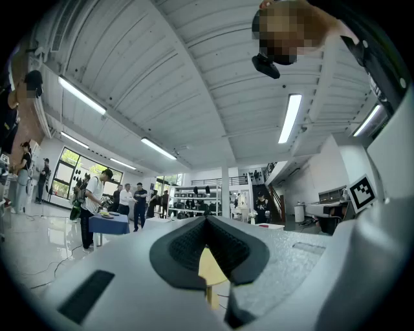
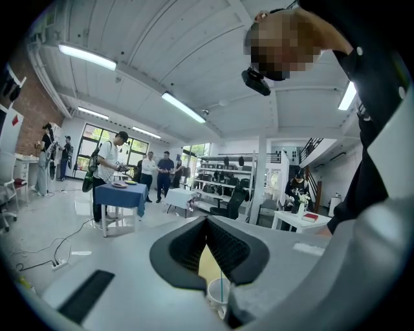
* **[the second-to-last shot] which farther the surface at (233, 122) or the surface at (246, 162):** The surface at (246, 162).
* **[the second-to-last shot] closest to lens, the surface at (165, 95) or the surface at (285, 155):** The surface at (165, 95).
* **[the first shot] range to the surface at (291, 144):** 250 cm.
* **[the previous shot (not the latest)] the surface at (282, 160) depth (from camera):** 290 cm.
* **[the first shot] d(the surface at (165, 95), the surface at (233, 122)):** 147 cm.
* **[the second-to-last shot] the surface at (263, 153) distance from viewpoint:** 314 cm.
